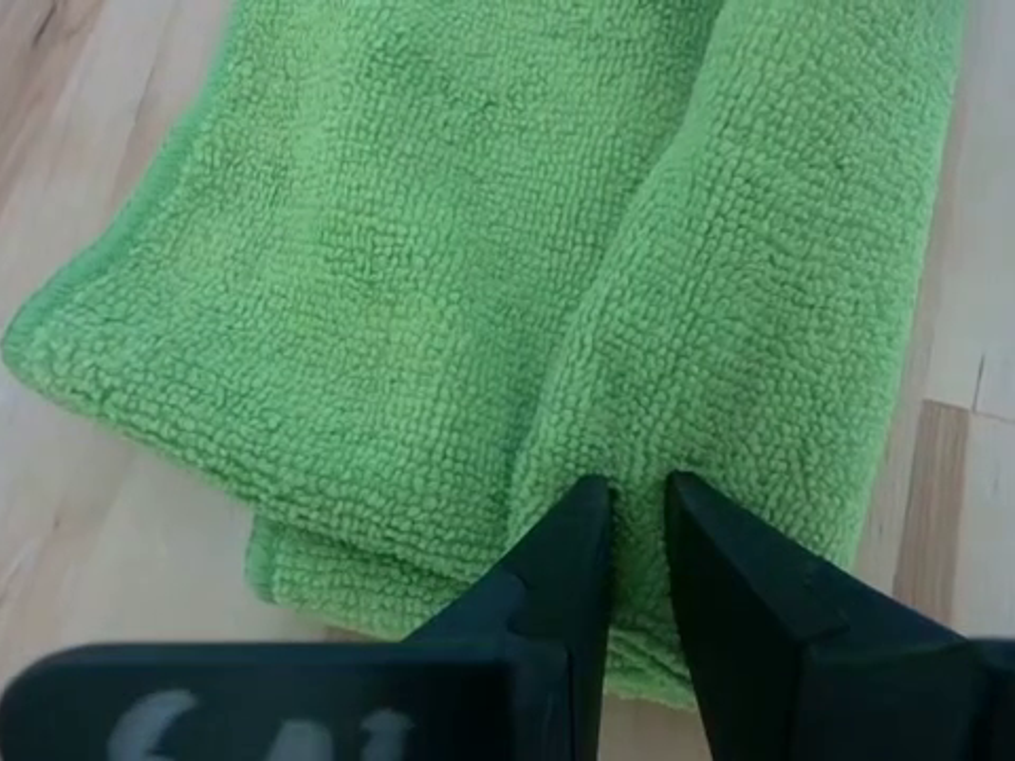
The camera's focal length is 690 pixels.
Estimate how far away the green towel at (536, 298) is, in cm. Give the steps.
Physical span ≈ 13.2 cm
Edge pixels: (117, 216), (902, 370)
Span in pixels = √((902 - 117)² + (370 - 216)²) = 800 px
Depth = focal length · physical span / span in pixels = 690 · 13.2 / 800 = 11.4 cm
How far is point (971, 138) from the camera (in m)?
0.127
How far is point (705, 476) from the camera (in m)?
0.103
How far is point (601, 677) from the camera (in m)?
0.088
